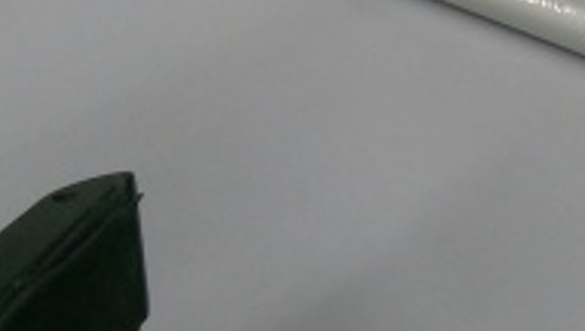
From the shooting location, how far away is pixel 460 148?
172mm

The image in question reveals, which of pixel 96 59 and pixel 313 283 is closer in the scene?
pixel 313 283

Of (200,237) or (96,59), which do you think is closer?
(200,237)

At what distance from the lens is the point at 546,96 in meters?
0.181

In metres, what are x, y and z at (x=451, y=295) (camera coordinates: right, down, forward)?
(0.037, 0.030, 0.151)

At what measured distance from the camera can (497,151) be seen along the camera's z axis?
0.563 feet

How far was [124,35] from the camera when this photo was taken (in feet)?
0.636

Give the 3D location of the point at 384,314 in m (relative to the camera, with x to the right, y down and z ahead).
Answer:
(0.021, 0.034, 0.149)

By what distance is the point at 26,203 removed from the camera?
0.166m

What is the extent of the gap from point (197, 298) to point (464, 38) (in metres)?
0.107

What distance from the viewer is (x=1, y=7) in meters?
0.200

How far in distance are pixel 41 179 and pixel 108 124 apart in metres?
0.021

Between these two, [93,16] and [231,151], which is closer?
[231,151]

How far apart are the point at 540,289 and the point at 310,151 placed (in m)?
0.066

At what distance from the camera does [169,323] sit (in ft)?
0.489

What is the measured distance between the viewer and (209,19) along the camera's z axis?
0.647 feet

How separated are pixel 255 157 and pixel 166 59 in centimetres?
4.1

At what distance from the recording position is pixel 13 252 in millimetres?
74

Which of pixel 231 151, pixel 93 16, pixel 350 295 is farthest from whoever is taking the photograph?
pixel 93 16

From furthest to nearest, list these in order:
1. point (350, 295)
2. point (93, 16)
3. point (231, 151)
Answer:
1. point (93, 16)
2. point (231, 151)
3. point (350, 295)

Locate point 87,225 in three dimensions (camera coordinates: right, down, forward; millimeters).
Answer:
(-24, 7, 81)

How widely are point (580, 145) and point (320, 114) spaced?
71mm

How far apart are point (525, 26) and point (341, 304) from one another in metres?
0.099
